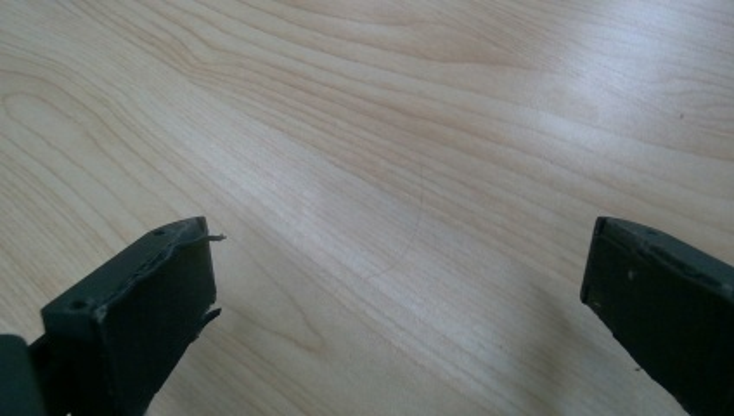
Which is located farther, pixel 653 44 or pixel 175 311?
pixel 653 44

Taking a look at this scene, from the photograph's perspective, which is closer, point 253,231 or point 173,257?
point 173,257

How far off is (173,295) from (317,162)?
0.217ft

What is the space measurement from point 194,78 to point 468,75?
0.348 ft

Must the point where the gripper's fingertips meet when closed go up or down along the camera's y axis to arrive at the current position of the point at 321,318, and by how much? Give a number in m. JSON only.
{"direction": "down", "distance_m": 0.023}

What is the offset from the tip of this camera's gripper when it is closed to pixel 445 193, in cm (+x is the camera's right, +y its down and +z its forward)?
(1.7, -1.1, 0.8)

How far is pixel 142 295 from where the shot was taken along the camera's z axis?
0.063m

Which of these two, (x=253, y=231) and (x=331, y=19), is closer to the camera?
(x=253, y=231)

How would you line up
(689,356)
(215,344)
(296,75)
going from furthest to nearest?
1. (296,75)
2. (215,344)
3. (689,356)

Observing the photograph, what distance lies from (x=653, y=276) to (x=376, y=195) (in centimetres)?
7.4

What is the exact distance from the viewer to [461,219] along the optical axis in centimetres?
11.7

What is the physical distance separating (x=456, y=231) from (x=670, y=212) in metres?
0.070

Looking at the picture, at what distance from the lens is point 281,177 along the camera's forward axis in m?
0.123

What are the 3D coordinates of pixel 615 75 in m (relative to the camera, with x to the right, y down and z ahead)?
(0.099, -0.052, 0.148)

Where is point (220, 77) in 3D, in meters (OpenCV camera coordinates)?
(-0.056, -0.050, 0.145)

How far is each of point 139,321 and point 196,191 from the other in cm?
6.5

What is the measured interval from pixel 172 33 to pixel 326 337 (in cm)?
14.1

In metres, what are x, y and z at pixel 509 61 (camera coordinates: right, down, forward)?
(0.058, -0.059, 0.151)

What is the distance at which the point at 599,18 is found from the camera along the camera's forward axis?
0.541 feet

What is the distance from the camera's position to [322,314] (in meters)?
0.102

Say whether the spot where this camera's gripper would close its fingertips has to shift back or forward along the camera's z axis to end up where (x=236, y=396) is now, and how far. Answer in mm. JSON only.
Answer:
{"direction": "back", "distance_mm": 20}

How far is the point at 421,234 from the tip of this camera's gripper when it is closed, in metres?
0.008

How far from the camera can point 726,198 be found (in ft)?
0.398

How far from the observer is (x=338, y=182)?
0.122 metres

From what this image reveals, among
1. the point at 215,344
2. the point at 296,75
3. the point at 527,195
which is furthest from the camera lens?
the point at 296,75

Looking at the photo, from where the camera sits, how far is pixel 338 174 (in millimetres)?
124

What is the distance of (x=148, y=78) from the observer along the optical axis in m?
0.144
